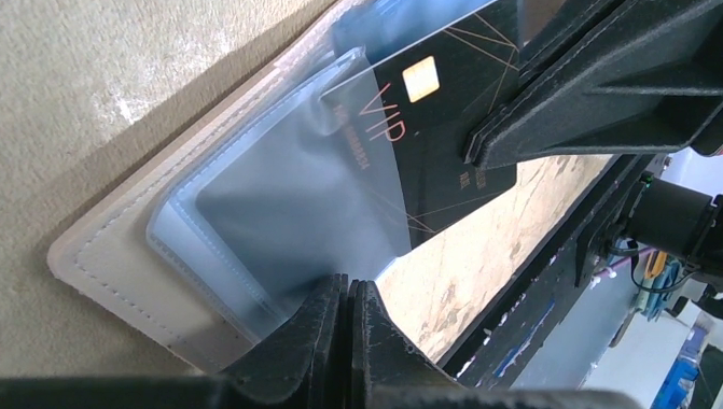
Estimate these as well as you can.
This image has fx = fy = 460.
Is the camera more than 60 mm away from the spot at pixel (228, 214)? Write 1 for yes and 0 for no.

1

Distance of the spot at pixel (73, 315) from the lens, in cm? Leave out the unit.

9.8

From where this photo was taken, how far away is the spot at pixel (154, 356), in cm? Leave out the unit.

11.7

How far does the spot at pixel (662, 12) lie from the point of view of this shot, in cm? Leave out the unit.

11.7

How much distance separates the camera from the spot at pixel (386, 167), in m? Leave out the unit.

0.135

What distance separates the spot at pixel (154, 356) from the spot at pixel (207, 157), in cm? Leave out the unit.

5.5

